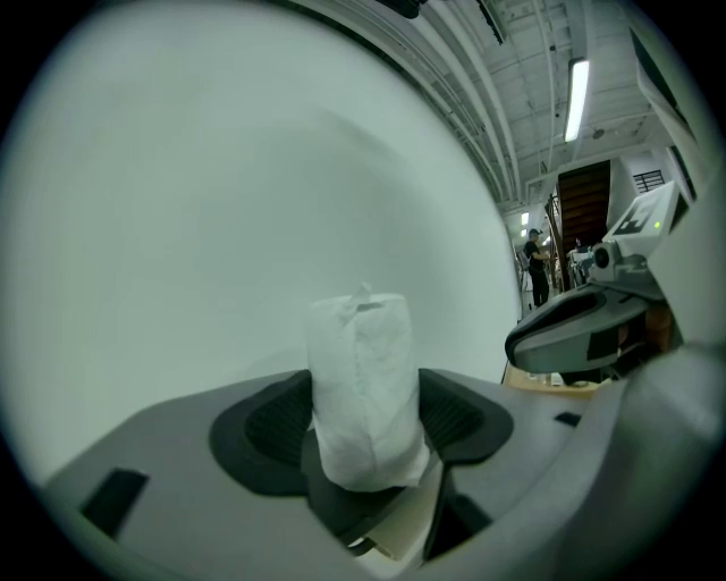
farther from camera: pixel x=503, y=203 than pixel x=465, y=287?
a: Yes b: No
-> a
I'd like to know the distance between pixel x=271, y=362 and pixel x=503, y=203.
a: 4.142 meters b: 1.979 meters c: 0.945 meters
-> a
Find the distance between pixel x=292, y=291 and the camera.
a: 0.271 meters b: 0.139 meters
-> b
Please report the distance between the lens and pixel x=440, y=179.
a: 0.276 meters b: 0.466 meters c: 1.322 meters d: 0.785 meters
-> b
